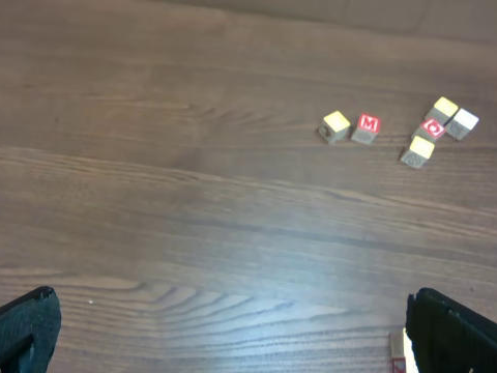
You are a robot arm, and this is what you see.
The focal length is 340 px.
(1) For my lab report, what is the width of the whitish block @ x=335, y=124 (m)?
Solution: 0.040 meters.
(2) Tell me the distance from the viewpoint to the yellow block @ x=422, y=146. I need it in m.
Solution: 0.483 meters.
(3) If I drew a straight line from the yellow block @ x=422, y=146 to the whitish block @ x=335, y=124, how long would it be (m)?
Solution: 0.128 meters.
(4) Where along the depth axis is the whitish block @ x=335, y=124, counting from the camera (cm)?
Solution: 49.3 centimeters.
